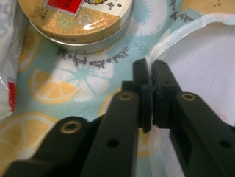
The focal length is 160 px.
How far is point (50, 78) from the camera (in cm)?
10.5
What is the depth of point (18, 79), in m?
0.10
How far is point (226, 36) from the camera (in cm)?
12.5
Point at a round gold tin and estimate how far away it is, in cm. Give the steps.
Location: (78, 22)
Opposite edges: (34, 26), (127, 26)
Apparent span = 127 − 34 = 93 px
Actual span ≈ 5.6 cm
Distance = focal length × actual span / apparent span = 160 × 5.6 / 93 = 9.6 cm
